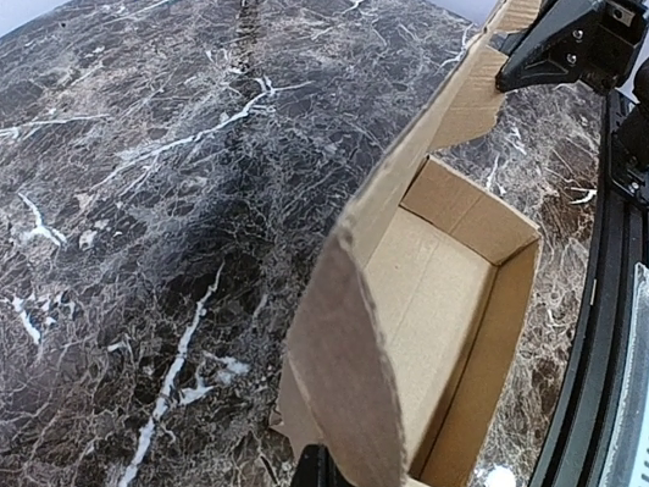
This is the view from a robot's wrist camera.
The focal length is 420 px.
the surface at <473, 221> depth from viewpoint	27.0 centimeters
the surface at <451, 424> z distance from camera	21.7 centimeters
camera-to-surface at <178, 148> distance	31.4 centimeters
